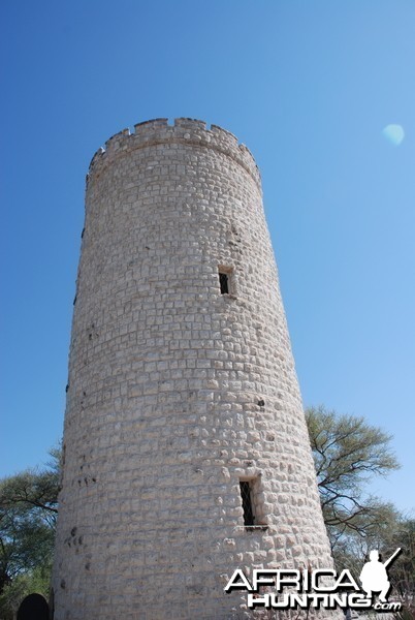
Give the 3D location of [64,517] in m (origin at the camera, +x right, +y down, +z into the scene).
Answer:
(-2.67, 3.86, 8.26)

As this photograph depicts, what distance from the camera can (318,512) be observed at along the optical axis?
8383 millimetres

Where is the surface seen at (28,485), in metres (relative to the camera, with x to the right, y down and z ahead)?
(-7.88, 7.70, 19.47)

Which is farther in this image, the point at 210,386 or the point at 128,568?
the point at 210,386

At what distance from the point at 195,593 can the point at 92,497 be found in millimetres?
2333

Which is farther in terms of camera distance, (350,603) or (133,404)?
(133,404)

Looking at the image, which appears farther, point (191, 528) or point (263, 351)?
point (263, 351)

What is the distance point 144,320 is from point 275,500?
3983mm

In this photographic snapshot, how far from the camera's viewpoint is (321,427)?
1936 cm

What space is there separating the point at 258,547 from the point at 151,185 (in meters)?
7.65

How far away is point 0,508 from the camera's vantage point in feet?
64.3

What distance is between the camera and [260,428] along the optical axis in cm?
793

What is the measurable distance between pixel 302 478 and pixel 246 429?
1.58m

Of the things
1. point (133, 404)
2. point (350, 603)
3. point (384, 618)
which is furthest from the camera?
point (384, 618)

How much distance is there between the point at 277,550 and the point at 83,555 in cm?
314

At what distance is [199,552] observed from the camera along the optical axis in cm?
655

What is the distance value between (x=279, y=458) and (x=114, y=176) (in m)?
7.70

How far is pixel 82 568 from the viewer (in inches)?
281

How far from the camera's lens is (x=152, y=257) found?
9.27 m

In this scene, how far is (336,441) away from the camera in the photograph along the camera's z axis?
1912 centimetres

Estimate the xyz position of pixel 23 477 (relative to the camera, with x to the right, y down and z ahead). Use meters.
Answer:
(-8.24, 7.50, 19.80)

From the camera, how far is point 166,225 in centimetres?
959

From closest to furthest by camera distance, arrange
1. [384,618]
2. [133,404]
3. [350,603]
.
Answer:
1. [350,603]
2. [133,404]
3. [384,618]
